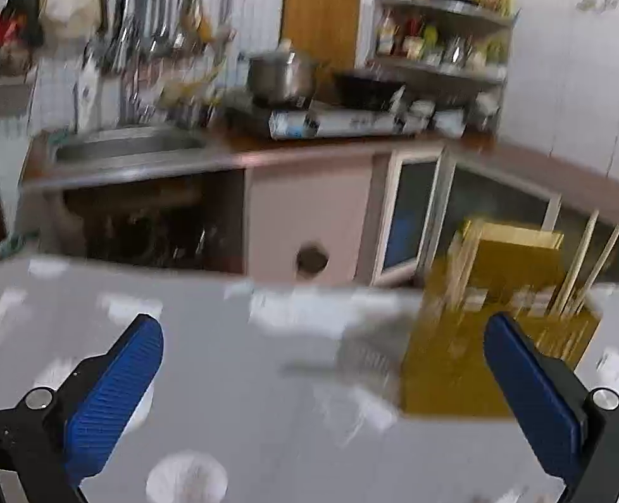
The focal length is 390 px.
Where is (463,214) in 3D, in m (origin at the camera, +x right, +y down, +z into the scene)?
(0.658, -0.150, 1.580)

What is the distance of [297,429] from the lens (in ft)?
1.024

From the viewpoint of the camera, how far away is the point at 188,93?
134.4 centimetres

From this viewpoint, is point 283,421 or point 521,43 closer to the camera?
point 283,421

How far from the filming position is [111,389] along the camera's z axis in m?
0.083

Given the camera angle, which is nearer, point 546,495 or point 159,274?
point 546,495

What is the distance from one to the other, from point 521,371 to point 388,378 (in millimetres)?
306

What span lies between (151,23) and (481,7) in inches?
64.26

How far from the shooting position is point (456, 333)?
0.930ft

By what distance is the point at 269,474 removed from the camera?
0.884 ft

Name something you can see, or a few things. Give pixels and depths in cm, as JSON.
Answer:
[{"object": "grey worktop", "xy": [257, 412], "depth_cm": 32.4}]

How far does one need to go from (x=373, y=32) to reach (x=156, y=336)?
203.3 centimetres

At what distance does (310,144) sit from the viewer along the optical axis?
118.0 cm

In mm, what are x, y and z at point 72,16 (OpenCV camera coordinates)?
(-753, -702, 889)

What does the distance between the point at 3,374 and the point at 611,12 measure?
224.2 cm

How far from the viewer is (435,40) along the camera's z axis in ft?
5.715

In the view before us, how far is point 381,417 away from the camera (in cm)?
33.1
